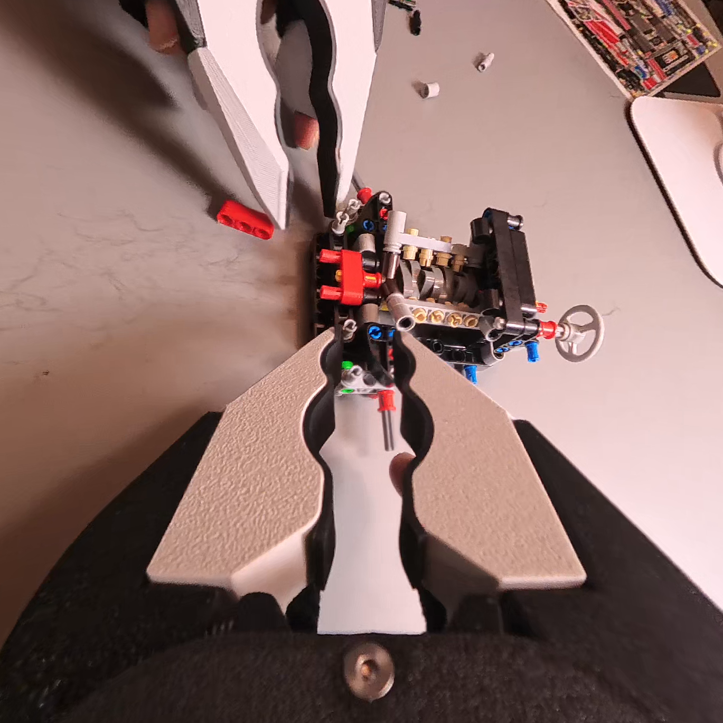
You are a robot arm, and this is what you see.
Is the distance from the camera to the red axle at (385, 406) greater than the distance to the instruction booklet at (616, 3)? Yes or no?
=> no
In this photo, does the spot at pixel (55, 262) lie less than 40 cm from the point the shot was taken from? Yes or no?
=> yes
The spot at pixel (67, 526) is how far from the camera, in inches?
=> 5.4 in
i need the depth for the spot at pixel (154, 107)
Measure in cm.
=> 19.5 cm
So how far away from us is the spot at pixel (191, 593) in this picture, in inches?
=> 2.4 in
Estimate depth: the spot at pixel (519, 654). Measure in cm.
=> 4.9 cm
